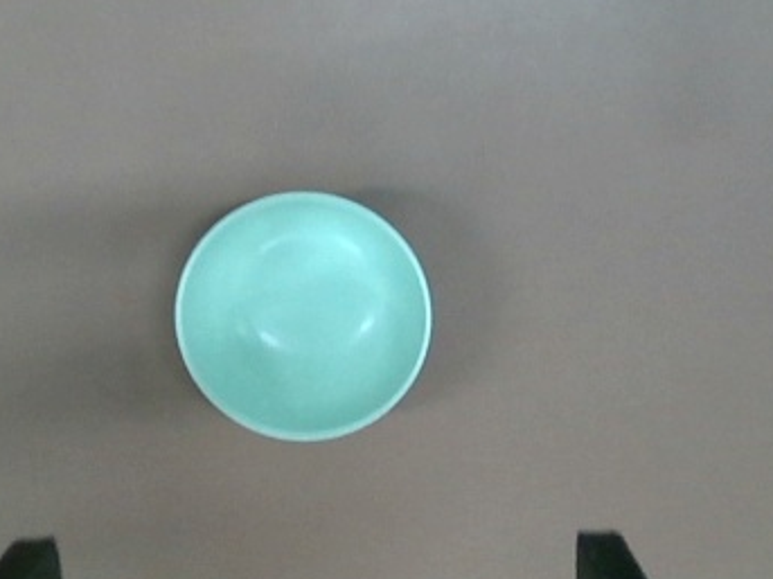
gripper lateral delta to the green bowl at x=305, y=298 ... 27 mm to the left.
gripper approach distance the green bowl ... 331 mm.
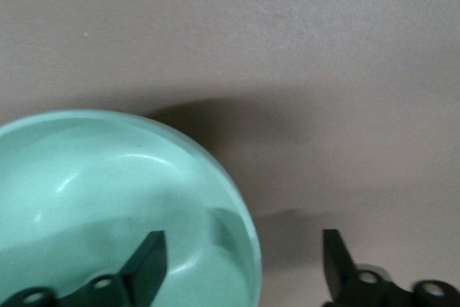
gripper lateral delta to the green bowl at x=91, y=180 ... 80 mm to the left.
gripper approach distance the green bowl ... 7 mm.
